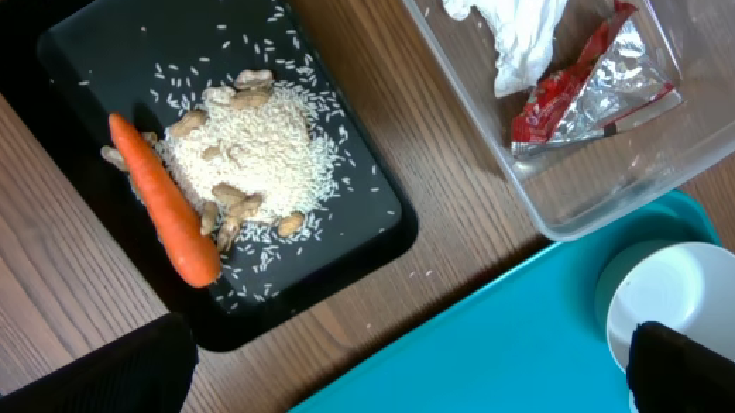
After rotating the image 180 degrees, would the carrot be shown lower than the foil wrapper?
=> no
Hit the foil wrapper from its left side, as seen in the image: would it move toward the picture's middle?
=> no
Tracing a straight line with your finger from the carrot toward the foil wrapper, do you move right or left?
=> right
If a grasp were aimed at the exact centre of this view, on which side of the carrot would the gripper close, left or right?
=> right
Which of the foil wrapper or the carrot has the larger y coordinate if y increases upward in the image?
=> the foil wrapper
